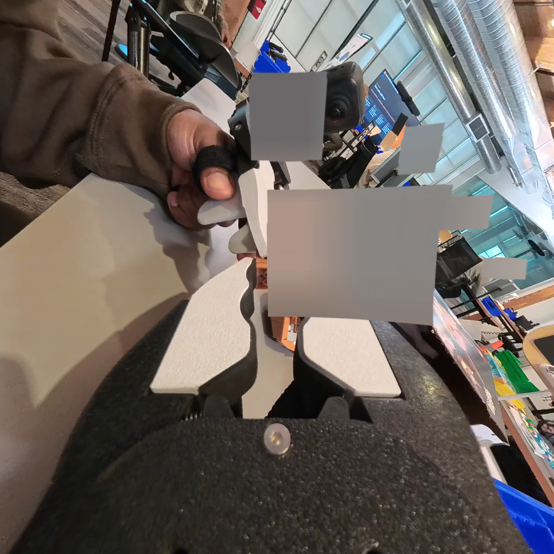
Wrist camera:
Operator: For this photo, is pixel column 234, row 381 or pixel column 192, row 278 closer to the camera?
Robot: Pixel column 234, row 381
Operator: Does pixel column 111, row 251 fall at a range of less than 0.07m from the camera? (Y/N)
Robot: N
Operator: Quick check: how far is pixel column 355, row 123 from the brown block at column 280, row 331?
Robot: 0.20m
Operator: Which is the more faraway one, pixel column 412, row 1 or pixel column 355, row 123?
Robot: Pixel column 412, row 1
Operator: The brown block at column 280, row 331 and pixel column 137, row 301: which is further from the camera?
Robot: The brown block at column 280, row 331
